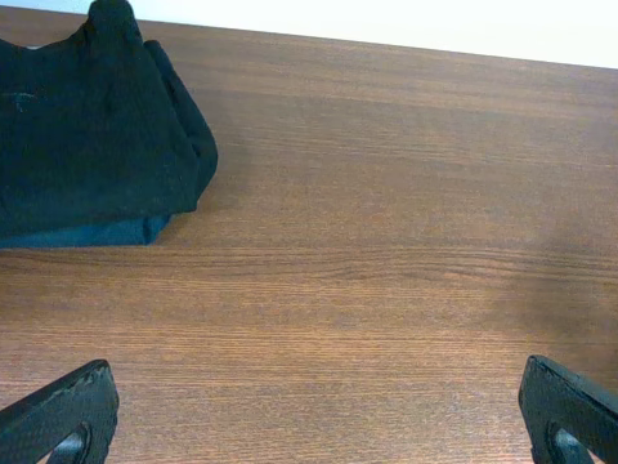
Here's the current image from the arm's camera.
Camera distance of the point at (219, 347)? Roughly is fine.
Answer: About 363 mm.
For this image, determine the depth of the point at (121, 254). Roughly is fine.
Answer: I'd say 402 mm.
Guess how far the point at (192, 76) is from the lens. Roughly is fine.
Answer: I'd say 561 mm.
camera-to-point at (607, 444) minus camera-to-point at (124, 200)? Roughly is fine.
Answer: About -296 mm.
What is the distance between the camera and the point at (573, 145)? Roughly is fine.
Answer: It's 574 mm away.
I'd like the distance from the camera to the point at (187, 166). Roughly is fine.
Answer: 382 mm, roughly.
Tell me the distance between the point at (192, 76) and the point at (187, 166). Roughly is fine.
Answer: My estimate is 236 mm.
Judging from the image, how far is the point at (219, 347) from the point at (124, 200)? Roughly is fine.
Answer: Approximately 150 mm.
